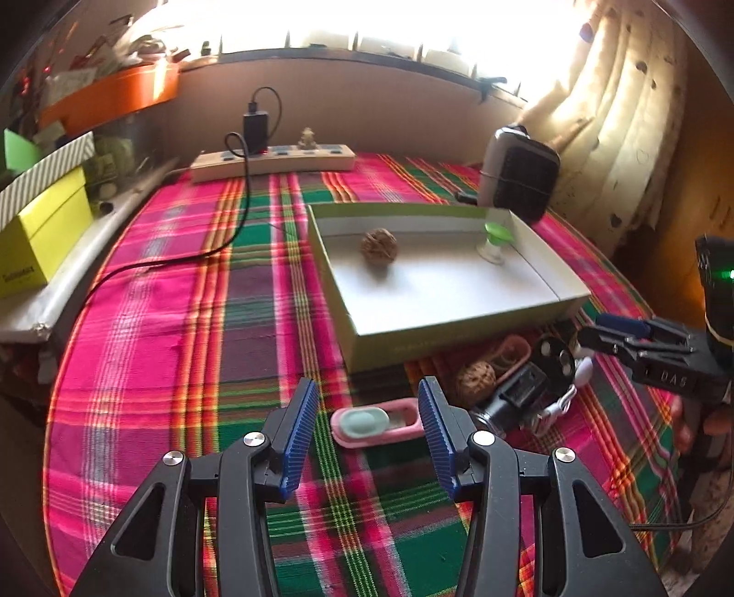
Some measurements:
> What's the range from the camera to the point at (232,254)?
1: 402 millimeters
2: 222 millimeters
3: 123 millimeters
2
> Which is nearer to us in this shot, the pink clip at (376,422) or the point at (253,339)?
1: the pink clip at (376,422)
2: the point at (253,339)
1
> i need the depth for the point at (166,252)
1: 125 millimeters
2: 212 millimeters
2
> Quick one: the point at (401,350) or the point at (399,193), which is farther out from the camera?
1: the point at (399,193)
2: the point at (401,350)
1
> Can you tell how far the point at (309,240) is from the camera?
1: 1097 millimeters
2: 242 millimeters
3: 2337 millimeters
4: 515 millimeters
2
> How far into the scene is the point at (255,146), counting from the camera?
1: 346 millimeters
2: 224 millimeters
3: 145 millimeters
1
